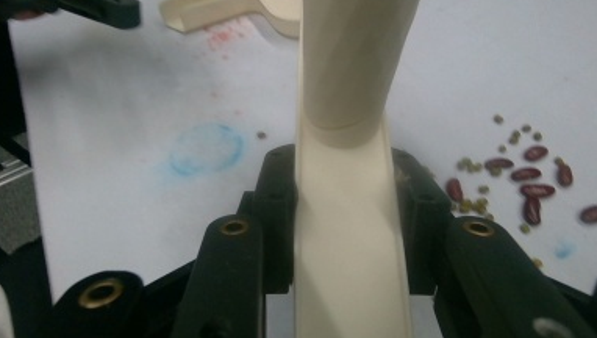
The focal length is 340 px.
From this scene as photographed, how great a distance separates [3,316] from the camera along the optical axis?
8.96 inches

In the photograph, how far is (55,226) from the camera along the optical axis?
205 millimetres

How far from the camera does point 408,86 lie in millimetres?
243

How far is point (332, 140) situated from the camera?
10.1 centimetres

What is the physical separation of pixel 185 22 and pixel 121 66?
0.068 metres

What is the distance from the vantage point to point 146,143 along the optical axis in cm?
23.6

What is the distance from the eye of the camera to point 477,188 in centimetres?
18.9

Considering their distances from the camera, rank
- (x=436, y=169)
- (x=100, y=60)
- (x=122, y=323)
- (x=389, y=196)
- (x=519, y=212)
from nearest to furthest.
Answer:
1. (x=122, y=323)
2. (x=389, y=196)
3. (x=519, y=212)
4. (x=436, y=169)
5. (x=100, y=60)

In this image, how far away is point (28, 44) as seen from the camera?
33.0 centimetres

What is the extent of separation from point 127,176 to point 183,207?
49mm

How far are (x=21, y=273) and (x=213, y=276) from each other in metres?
0.281

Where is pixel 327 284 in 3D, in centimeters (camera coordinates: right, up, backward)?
(0.7, -2.6, -7.7)

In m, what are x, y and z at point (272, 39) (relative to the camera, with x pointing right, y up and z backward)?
(-0.022, 0.112, -0.293)

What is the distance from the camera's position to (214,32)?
0.310m

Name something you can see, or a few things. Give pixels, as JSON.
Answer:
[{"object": "cream handle", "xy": [353, 55]}]

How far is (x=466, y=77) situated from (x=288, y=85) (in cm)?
13.1

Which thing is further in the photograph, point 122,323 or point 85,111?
point 85,111
